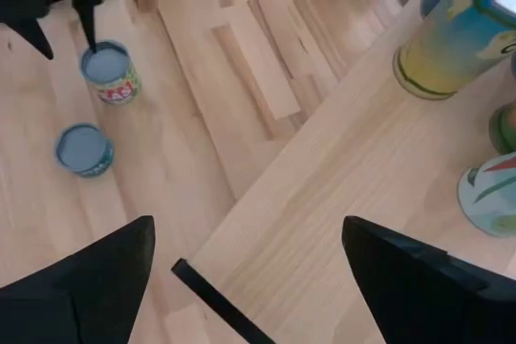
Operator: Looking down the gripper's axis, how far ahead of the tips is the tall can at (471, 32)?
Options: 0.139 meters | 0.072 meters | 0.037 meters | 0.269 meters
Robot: 0.139 meters
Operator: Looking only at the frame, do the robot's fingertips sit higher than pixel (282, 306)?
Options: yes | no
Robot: yes
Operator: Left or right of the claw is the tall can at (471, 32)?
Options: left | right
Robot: right
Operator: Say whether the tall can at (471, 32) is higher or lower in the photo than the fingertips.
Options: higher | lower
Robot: higher
